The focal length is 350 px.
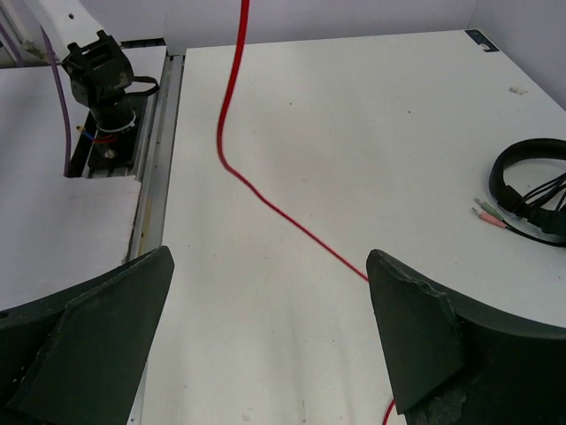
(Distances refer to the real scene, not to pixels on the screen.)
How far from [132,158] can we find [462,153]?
0.533 metres

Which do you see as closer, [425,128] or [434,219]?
[434,219]

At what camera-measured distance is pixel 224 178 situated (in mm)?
528

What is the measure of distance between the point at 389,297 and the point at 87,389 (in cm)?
9.6

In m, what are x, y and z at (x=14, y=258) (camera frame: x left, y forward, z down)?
(0.347, 0.442, 0.052)

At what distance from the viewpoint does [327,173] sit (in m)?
0.531

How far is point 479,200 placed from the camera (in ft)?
1.602

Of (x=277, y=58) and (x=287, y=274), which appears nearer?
(x=287, y=274)

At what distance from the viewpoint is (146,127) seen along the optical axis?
0.606m

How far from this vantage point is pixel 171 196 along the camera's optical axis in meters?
0.507

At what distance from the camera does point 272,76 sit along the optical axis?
71.1 cm

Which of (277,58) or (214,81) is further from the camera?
(277,58)

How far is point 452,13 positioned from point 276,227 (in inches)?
29.39

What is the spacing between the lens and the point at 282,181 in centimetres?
52.2

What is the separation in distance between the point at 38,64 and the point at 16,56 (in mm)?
40

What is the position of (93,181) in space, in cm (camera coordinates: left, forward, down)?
(29.2, 52.7, -5.5)

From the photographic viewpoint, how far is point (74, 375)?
80mm
